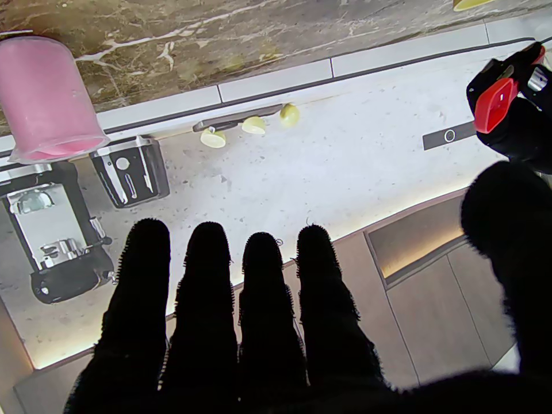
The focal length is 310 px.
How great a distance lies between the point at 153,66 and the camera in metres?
0.348

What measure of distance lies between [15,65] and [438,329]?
90.4 centimetres

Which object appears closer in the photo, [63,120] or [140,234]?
[140,234]

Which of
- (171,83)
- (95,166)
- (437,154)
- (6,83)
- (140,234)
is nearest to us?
(140,234)

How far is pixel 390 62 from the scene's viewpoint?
25.56 inches

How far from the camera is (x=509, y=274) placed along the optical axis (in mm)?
61

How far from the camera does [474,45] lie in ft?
2.359

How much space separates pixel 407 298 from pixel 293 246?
32.1cm

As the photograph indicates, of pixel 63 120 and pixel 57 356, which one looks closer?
pixel 63 120

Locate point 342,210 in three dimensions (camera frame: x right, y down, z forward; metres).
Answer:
(0.143, 0.008, 0.678)

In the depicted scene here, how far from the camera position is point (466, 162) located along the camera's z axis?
758 millimetres

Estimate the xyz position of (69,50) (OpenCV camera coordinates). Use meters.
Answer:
(-0.171, -0.130, 0.258)

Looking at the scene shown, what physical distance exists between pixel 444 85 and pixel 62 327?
919mm

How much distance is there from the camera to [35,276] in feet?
1.741

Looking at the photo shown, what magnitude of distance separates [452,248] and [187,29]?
76.1 centimetres

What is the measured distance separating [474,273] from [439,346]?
0.205 meters

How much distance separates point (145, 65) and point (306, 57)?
0.260m

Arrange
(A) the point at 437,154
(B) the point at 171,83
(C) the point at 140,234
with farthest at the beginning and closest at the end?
(A) the point at 437,154 > (B) the point at 171,83 > (C) the point at 140,234

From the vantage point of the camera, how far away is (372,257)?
0.704 metres

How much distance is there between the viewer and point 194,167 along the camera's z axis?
0.580 meters

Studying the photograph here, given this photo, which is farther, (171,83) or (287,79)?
(287,79)

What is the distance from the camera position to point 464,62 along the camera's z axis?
2.366 feet

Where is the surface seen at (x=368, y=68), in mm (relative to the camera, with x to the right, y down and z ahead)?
(188, -282, 638)
